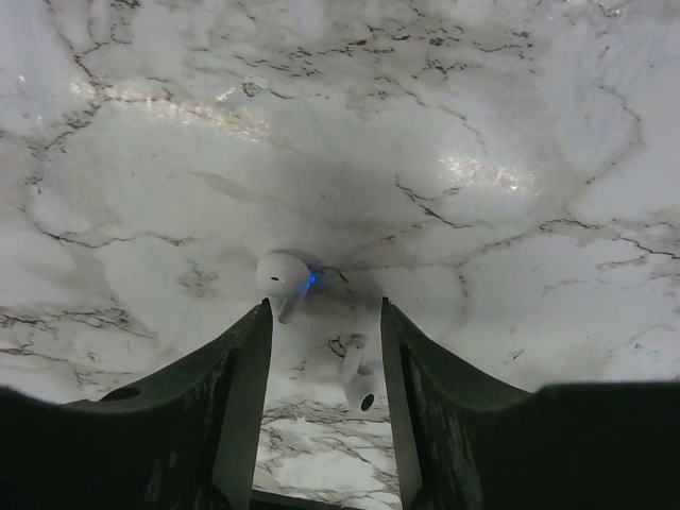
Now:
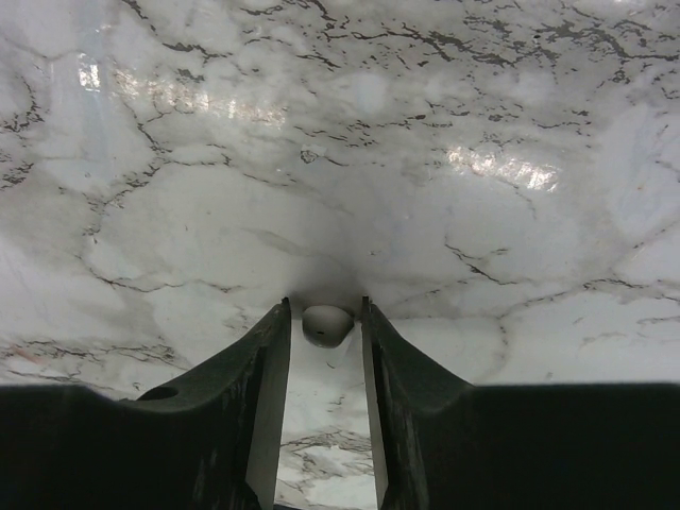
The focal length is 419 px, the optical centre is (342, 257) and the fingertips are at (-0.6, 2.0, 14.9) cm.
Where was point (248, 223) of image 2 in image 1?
[195, 166]
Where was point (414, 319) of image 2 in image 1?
[372, 270]
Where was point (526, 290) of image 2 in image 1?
[482, 234]
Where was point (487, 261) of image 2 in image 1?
[440, 202]
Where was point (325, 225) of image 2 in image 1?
[274, 166]
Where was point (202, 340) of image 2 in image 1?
[156, 301]
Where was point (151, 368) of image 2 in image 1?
[106, 335]
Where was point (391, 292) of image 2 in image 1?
[346, 240]
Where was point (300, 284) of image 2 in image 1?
[252, 233]
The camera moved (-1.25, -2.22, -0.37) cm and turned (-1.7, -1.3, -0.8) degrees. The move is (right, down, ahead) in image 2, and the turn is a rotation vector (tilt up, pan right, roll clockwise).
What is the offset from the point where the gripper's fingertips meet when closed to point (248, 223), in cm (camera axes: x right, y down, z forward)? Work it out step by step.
Same point in image 1: (195, 166)
Lens distortion: small
Without the rotation = (195, 166) rotated by (1.7, 1.3, 0.8) degrees = (206, 152)
Parallax in y = 152 - 223 = -71 px
Pixels from centre = 152 - 257 = -105 px
Depth = (focal length · move down - pixels from centre · move ahead) / parallax = (419 · (-2.22) - (-105) · (-0.37)) / (-71) = (-930.18 - 38.85) / (-71) = -969.03 / (-71) = 13.6 cm
Right of the camera = (x - centre x) · depth / focal length = (248 - 342) · 13.6 / 419 = -3.1 cm
Down from the camera = (y - centre y) · depth / focal length = (223 - 257) · 13.6 / 419 = -1.1 cm
Offset = (right, down, depth) - fingertips = (-3.1, -1.1, 13.6) - (-0.6, 2.0, 14.9) = (-2.5, -3.1, -1.3) cm
Would closing now pinch that exact spot? no
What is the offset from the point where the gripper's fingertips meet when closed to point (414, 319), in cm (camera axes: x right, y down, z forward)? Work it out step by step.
Same point in image 1: (372, 270)
Lens distortion: small
Without the rotation = (372, 270) rotated by (1.7, 1.3, 0.8) degrees = (381, 258)
Parallax in y = 258 - 319 = -61 px
Pixels from centre = 258 - 257 = 1 px
Depth = (focal length · move down - pixels from centre · move ahead) / parallax = (419 · (-2.22) - 1 · (-0.37)) / (-61) = (-930.18 - (-0.37)) / (-61) = -929.81 / (-61) = 15.2 cm
Right of the camera = (x - centre x) · depth / focal length = (414 - 342) · 15.2 / 419 = 2.6 cm
Down from the camera = (y - centre y) · depth / focal length = (319 - 257) · 15.2 / 419 = 2.2 cm
Offset = (right, down, depth) - fingertips = (2.6, 2.2, 15.2) - (-0.6, 2.0, 14.9) = (3.2, 0.2, 0.3) cm
Would closing now pinch that exact spot? maybe
